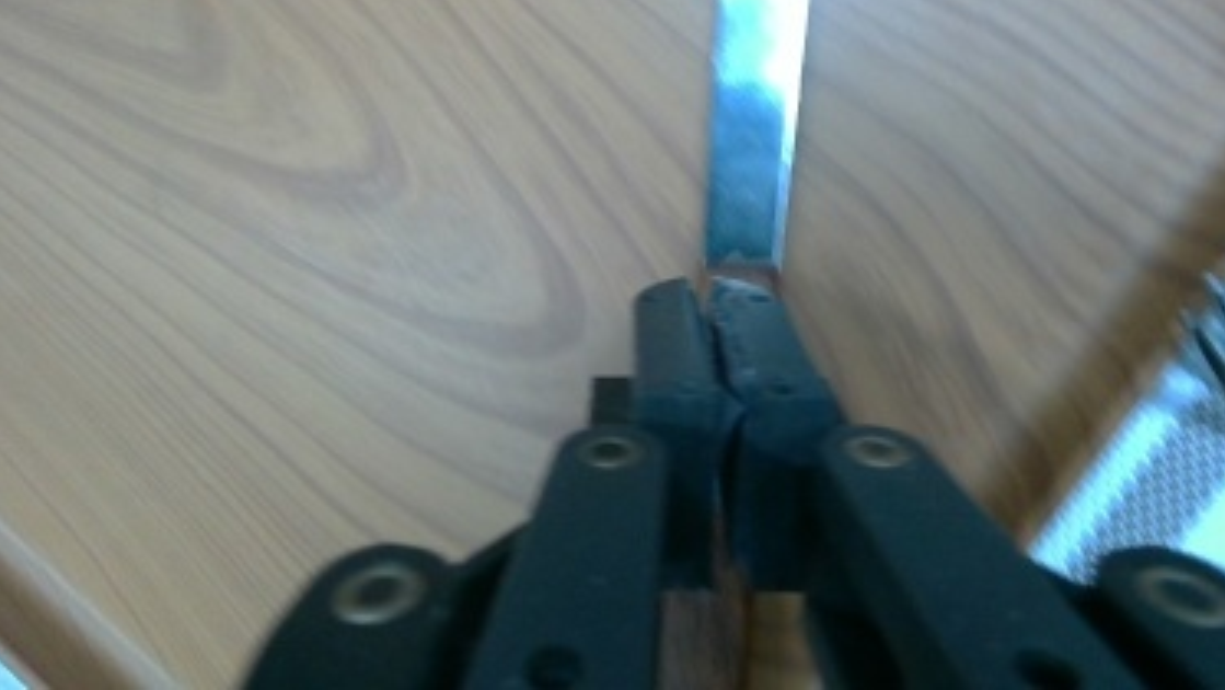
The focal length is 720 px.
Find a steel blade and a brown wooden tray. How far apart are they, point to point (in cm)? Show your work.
Steel blade: pixel (757, 83), depth ≈ 12.6 cm
Brown wooden tray: pixel (274, 198), depth ≈ 14.4 cm
Gap across the image ≈ 9.6 cm
Depth gap = 14.4 - 12.6 = 1.8 cm
Total distance = √(gap across the image² + depth gap²) = √(9.6² + 1.8²) = 9.8 cm
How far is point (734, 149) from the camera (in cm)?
12.6
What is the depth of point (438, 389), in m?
0.136
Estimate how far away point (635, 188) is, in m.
0.130
